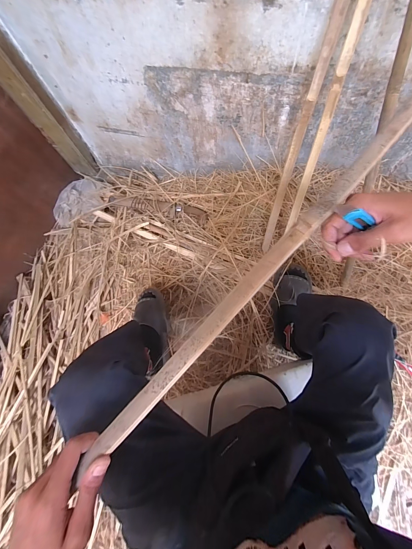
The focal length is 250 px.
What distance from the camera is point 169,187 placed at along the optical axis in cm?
104.8

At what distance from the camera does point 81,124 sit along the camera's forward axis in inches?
36.80

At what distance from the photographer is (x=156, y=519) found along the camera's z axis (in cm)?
46.9

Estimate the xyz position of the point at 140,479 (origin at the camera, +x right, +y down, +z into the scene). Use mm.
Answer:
(-92, 295, 467)

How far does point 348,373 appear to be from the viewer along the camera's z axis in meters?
0.397

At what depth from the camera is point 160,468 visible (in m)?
0.488

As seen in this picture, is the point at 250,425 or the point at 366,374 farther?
the point at 250,425

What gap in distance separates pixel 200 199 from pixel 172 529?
88.9cm

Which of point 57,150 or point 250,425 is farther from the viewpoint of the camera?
point 57,150

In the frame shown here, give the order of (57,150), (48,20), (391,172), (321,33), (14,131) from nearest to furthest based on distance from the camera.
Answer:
1. (321,33)
2. (48,20)
3. (391,172)
4. (14,131)
5. (57,150)

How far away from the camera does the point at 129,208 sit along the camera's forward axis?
1.028 meters

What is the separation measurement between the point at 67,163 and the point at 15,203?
27.3cm

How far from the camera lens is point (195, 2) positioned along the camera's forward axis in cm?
45.0

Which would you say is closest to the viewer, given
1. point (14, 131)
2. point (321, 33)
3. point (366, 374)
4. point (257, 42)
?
point (366, 374)

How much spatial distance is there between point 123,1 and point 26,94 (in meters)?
0.474

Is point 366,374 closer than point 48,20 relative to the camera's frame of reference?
Yes

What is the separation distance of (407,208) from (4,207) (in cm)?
116.6

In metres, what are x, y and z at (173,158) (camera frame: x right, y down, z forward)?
(-0.133, -0.511, 0.988)

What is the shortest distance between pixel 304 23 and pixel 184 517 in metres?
0.960

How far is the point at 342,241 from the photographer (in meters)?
0.291

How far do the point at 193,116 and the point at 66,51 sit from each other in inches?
15.73

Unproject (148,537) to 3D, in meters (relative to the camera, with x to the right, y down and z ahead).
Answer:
(-0.079, 0.381, 0.483)

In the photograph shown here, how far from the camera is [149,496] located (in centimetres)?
47.0
